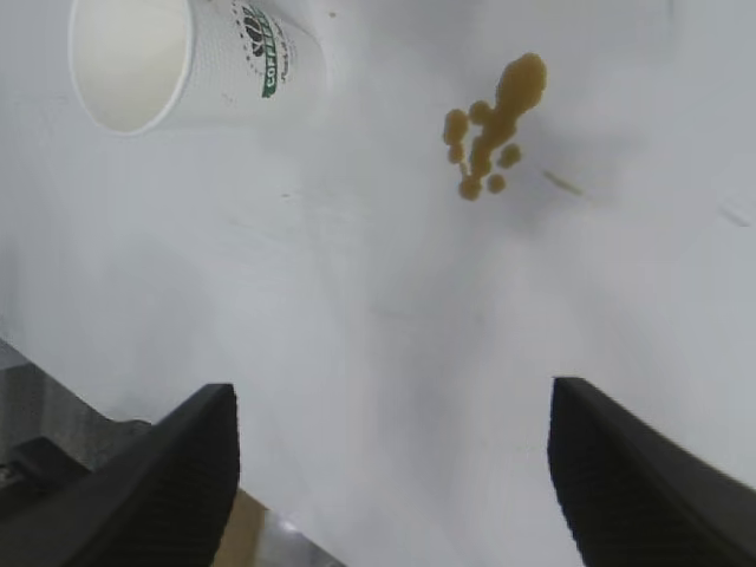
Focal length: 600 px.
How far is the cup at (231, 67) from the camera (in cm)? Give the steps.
True size ≈ 13.0 cm
Edges: (70, 67), (324, 67)
Apparent size = 324 − 70 = 254 px
Distance = focal length × true size / apparent size = 600 × 13.0 / 254 = 30.7 cm
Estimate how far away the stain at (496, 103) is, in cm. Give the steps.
True size ≈ 6.1 cm
Edges: (458, 163), (528, 54)
Apparent size = √((528 − 458)² + (163 − 54)²) = 130 px
Distance = focal length × true size / apparent size = 600 × 6.1 / 130 = 28.2 cm
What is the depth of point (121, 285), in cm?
45.6
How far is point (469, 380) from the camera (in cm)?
32.3
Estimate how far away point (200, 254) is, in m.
0.41
